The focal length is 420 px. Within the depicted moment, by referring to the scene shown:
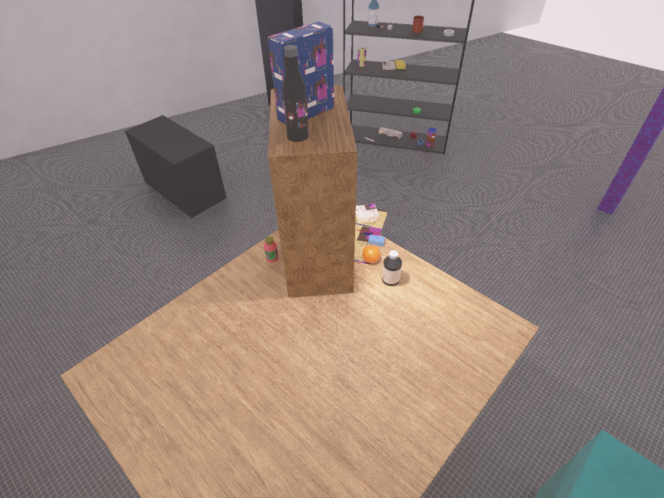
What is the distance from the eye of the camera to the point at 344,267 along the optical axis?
1.40 m

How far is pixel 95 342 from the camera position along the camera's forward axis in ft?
6.96

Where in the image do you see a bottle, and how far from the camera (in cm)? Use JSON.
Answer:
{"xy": [270, 250], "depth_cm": 156.4}

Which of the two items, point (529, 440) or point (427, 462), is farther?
point (529, 440)

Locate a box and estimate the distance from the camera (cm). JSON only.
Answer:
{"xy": [310, 63], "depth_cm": 111.6}

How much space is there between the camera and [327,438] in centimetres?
114.5

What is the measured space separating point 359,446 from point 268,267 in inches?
28.33

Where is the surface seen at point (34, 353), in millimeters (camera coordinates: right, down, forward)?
(-1456, 514, 2079)

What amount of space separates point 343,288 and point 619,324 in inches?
62.00

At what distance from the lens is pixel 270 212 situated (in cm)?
280.5

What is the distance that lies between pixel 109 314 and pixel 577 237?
8.915ft

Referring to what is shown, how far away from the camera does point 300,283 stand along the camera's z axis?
56.59 inches

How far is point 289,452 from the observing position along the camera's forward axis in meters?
1.12

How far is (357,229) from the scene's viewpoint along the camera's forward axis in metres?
1.73

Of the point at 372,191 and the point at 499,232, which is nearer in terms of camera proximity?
the point at 499,232

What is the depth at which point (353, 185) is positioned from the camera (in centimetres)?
116.7

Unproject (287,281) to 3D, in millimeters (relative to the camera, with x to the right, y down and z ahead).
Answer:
(-149, 110, 1426)

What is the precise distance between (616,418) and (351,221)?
1.50 meters

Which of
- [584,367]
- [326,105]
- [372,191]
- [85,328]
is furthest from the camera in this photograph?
[372,191]
